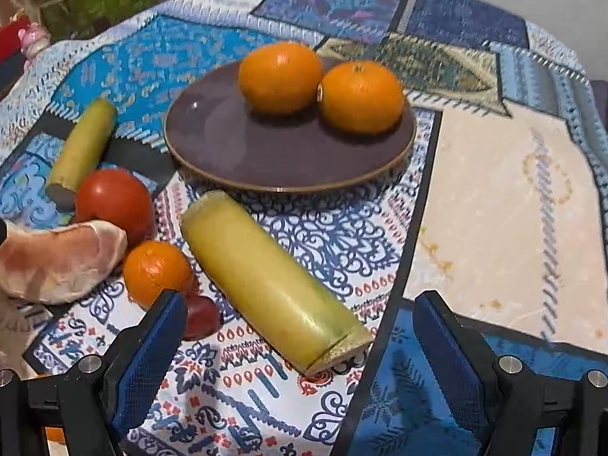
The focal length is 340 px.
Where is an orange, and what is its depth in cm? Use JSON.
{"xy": [279, 76], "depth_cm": 23.4}
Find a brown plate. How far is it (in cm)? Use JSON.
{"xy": [213, 132], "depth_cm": 25.0}
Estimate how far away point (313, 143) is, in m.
0.25
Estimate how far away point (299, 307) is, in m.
0.14
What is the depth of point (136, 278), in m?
0.15
